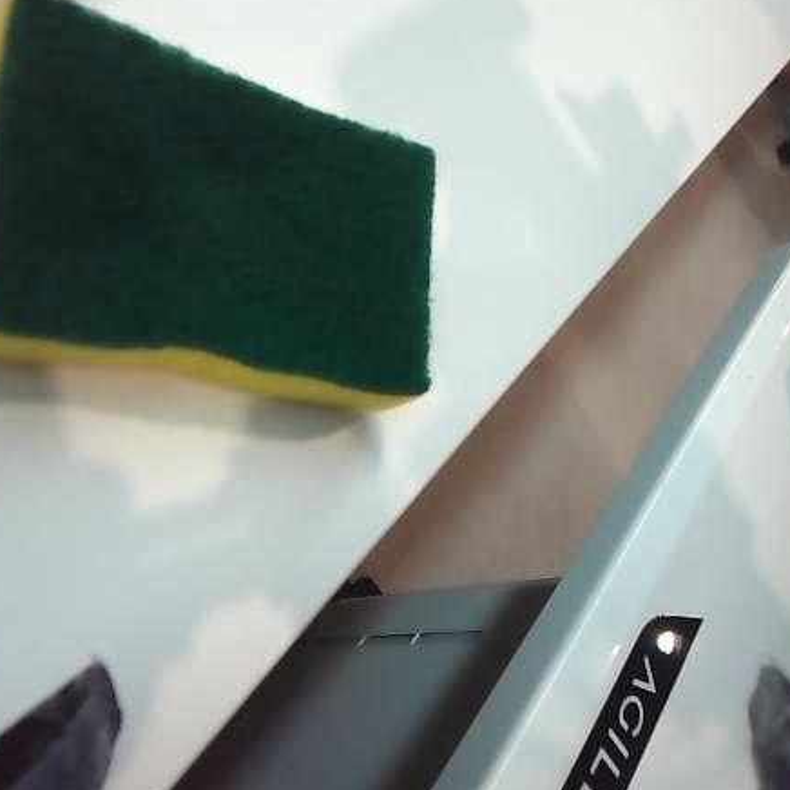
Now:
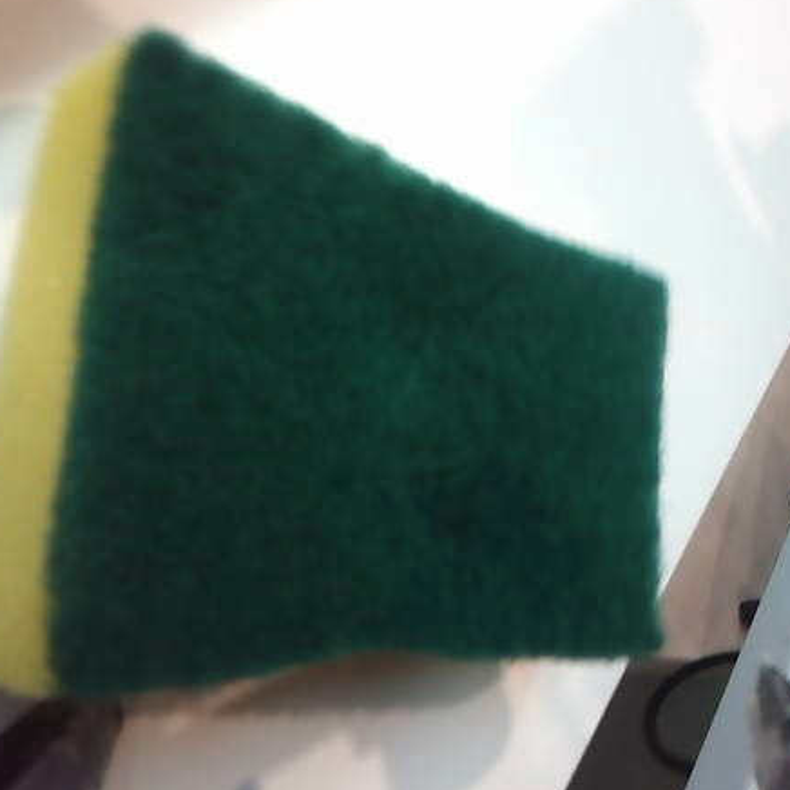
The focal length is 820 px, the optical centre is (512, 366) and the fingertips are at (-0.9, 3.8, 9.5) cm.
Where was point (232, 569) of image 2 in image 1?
[83, 282]
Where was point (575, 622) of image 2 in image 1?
[353, 363]
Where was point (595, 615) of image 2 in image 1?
[370, 361]
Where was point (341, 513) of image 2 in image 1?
[164, 267]
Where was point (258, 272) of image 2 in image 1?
[98, 119]
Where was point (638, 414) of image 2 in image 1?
[409, 238]
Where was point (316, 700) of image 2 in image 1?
[184, 416]
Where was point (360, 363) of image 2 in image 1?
[178, 183]
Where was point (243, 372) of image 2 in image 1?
[88, 174]
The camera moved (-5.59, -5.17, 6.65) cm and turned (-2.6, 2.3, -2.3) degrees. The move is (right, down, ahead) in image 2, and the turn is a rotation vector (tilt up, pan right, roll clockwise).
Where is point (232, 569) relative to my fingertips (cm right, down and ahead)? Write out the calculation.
In image 1: (83, 282)
Lens distortion: small
Without the rotation = (83, 282) rotated by (2.6, -2.3, 2.3) degrees = (42, 224)
Disparity in y = 224 − 569 = -345 px
Pixels from centre = 224 − 366 = -142 px
Depth = (focal length × move down − pixels from centre × move ahead) / disparity = (820 × (-5.17) − (-142) × 6.65) / (-345) = (-4239.4 − (-944.3)) / (-345) = -3295.1 / (-345) = 9.6 cm
Right of the camera = (x − centre x) × depth / focal length = (232 − 512) × 9.6 / 820 = -3.3 cm
Down from the camera = (y − centre y) × depth / focal length = (569 − 366) × 9.6 / 820 = 2.4 cm
Offset = (right, down, depth) − fingertips = (-3.3, 2.4, 9.6) − (-0.9, 3.8, 9.5) = (-2.4, -1.4, 0.1) cm
Between the fingers? maybe
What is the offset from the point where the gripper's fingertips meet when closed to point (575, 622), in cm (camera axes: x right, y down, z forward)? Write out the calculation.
In image 1: (353, 363)
Lens distortion: small
Without the rotation = (353, 363) rotated by (2.6, -2.3, 2.3) degrees = (319, 318)
Disparity in y = 318 − 622 = -304 px
Pixels from centre = 318 − 366 = -48 px
Depth = (focal length × move down − pixels from centre × move ahead) / disparity = (820 × (-5.17) − (-48) × 6.65) / (-304) = (-4239.4 − (-319.2)) / (-304) = -3920.2 / (-304) = 12.9 cm
Right of the camera = (x − centre x) × depth / focal length = (575 − 512) × 12.9 / 820 = 1.0 cm
Down from the camera = (y − centre y) × depth / focal length = (622 − 366) × 12.9 / 820 = 4.0 cm
Offset = (right, down, depth) − fingertips = (1.0, 4.0, 12.9) − (-0.9, 3.8, 9.5) = (1.9, 0.2, 3.4) cm
Between the fingers? no
